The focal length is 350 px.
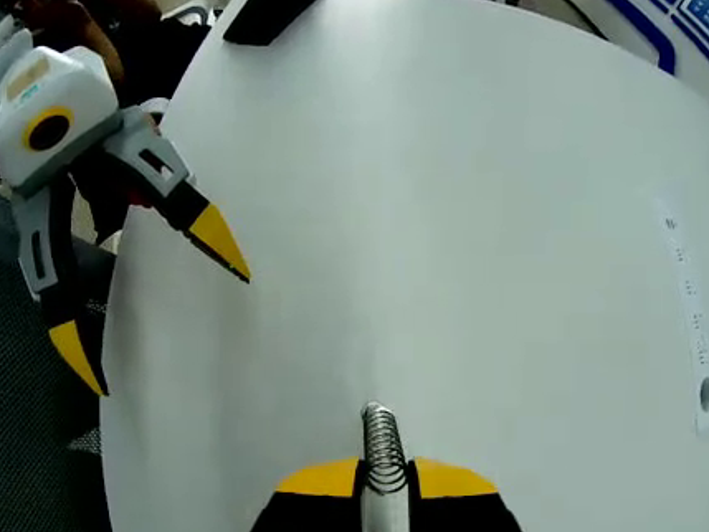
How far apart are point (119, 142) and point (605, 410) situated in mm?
398

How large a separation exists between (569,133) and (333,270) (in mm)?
318

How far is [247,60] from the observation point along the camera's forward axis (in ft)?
1.159

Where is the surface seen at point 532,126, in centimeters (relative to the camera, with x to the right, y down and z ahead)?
(19.2, -16.0, 32.8)

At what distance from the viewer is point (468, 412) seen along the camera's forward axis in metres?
0.218

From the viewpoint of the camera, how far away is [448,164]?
0.975 feet

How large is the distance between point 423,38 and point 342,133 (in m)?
0.216

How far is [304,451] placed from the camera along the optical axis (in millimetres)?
206

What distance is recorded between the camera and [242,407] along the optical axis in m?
0.215

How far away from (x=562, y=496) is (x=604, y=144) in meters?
0.392

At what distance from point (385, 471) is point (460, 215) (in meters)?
0.216

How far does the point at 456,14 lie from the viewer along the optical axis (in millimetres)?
426

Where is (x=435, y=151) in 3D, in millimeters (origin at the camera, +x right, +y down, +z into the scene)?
(72, -107, 303)

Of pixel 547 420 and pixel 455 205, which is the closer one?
pixel 547 420

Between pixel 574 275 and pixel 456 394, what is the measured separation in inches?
5.96

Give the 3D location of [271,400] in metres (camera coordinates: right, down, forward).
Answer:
(-0.057, 0.089, 0.218)

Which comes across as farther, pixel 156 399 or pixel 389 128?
pixel 389 128

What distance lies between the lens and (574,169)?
30.8cm

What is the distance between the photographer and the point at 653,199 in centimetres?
30.7

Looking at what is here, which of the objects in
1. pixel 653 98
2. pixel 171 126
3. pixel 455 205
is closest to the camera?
pixel 455 205

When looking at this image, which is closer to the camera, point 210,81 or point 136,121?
point 136,121

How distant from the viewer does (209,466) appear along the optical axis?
19.8cm

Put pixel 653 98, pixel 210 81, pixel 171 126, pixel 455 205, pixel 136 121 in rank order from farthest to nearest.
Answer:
pixel 653 98, pixel 210 81, pixel 171 126, pixel 455 205, pixel 136 121
